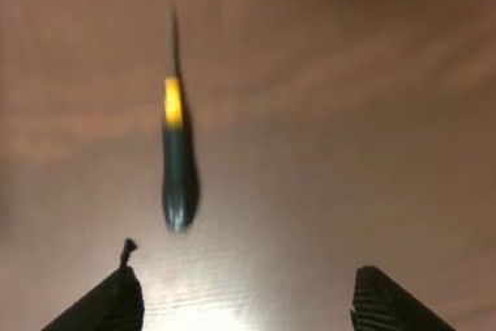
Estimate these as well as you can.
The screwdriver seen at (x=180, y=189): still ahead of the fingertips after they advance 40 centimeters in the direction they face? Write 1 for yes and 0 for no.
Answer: 0
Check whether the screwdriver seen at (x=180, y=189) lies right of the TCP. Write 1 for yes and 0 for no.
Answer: 0
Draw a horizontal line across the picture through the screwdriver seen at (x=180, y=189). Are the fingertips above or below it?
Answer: below
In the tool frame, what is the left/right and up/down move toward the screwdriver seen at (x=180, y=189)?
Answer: left 4.4 centimeters, down 7.2 centimeters
